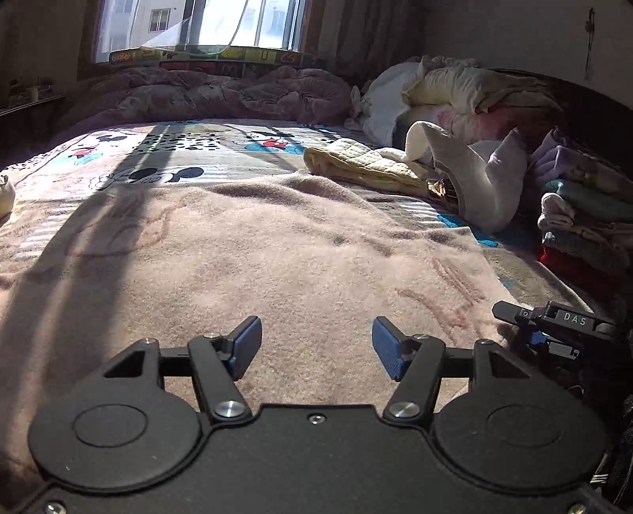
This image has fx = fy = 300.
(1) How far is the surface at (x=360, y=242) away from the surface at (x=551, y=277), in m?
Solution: ~0.334 m
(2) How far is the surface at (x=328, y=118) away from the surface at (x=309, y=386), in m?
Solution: ~1.400 m
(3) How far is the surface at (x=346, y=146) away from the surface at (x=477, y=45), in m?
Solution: ~1.323 m
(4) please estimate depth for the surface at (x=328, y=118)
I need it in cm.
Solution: ~135.4 cm
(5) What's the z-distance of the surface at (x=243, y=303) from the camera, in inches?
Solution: ~9.3 in
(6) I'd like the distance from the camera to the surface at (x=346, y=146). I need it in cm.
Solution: ~65.6 cm
